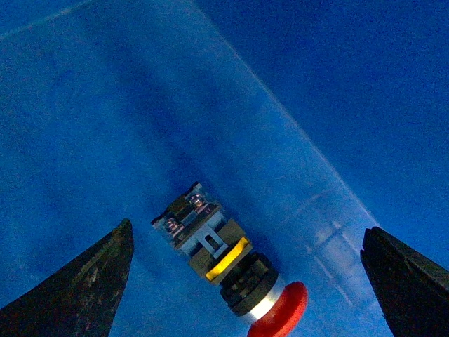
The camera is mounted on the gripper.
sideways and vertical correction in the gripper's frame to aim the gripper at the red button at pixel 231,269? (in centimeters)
Left by 0.4 cm, then down by 4.4 cm.
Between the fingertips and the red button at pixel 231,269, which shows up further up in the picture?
The fingertips.
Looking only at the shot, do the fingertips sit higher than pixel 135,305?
Yes.
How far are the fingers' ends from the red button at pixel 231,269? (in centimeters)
5.0 cm.
